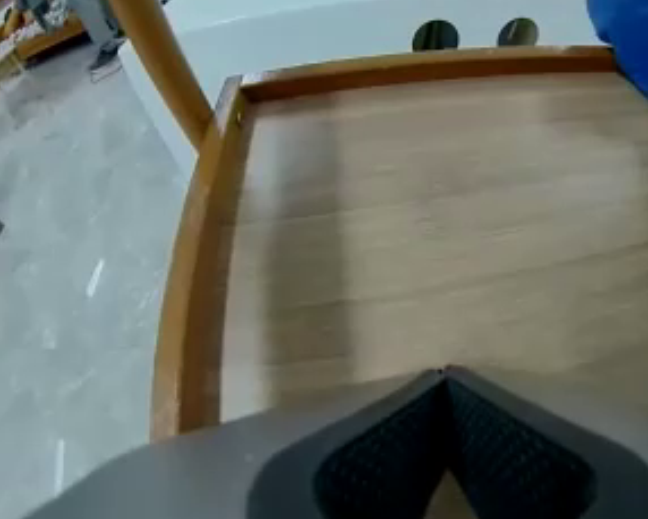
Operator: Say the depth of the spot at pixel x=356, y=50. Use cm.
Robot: Approx. 65.8 centimeters
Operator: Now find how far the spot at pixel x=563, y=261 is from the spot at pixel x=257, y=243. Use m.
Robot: Approx. 0.130 meters
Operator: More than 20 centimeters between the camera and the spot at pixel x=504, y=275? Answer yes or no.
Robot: No
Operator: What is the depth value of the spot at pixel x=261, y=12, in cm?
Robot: Approx. 61.1 centimeters
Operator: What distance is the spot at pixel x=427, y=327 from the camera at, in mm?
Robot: Approx. 121 millimeters
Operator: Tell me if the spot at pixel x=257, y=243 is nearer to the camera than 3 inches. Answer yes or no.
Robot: No
